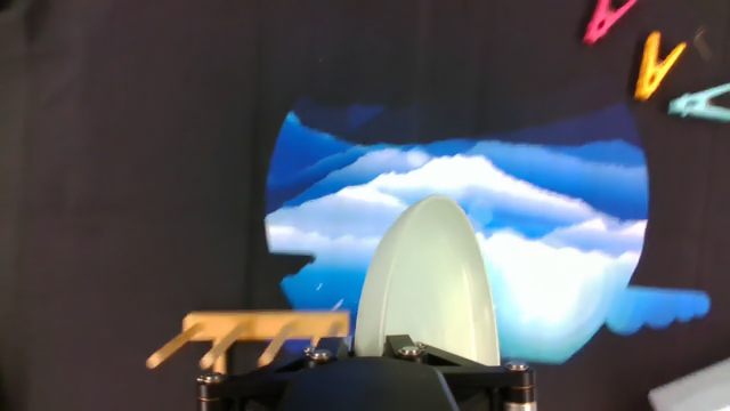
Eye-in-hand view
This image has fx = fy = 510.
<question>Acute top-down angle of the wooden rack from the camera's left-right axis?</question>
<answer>0 degrees</answer>
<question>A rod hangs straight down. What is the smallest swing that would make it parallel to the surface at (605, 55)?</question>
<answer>90 degrees</answer>
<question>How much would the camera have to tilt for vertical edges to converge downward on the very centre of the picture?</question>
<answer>3 degrees</answer>
